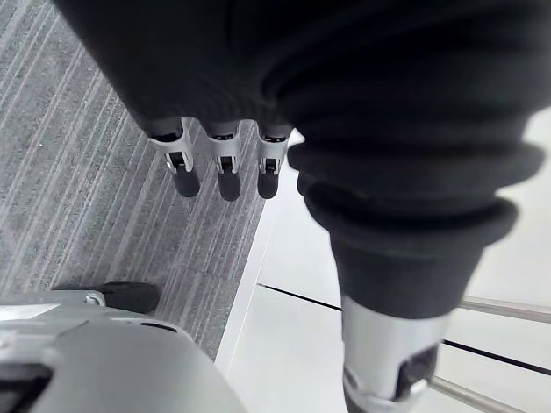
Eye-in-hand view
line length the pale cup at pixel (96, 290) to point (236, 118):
Pale cup not found.
